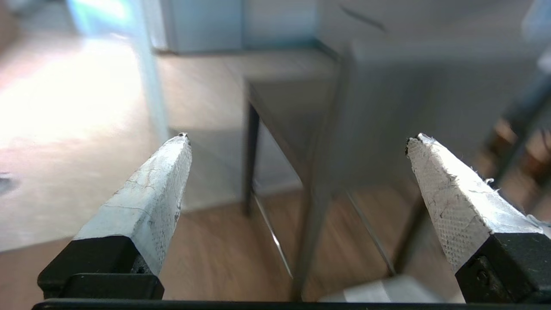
<question>Camera distance of the surface at 360,83?</question>
<answer>349 millimetres or so.</answer>
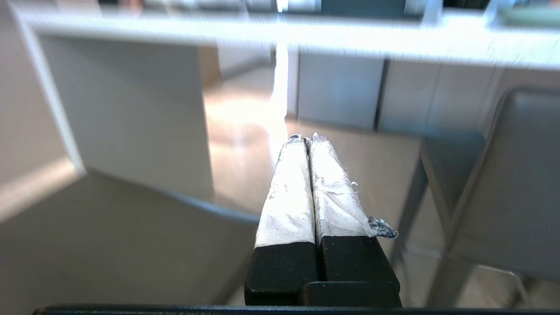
<question>Camera distance of the surface at 535,48?</question>
<answer>346 millimetres or so.</answer>
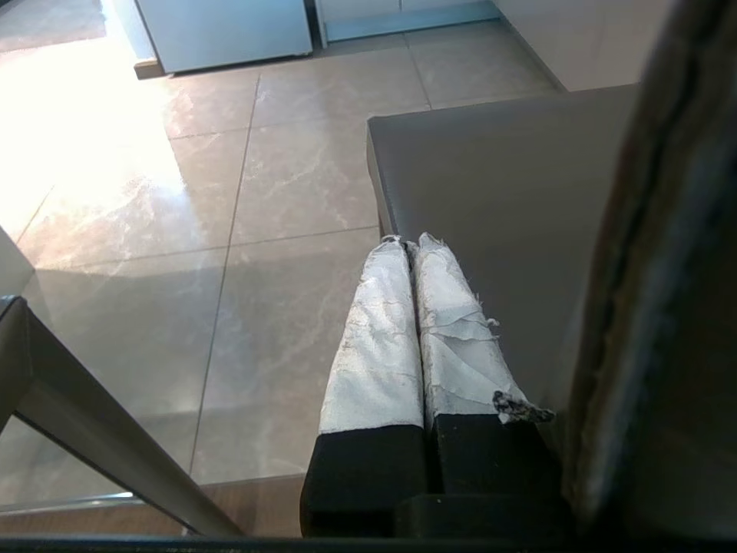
<question>Camera distance of the surface at 361,25?</question>
<answer>2098 millimetres or so.</answer>
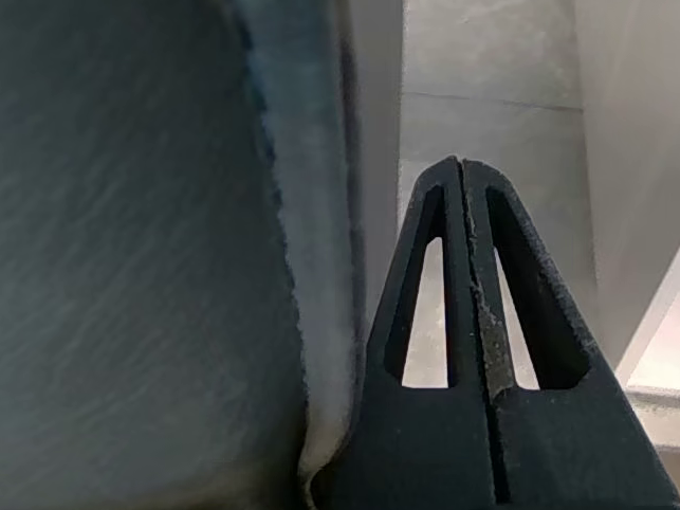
<question>Camera distance of the surface at 541,116?</question>
<answer>1171 millimetres or so.</answer>
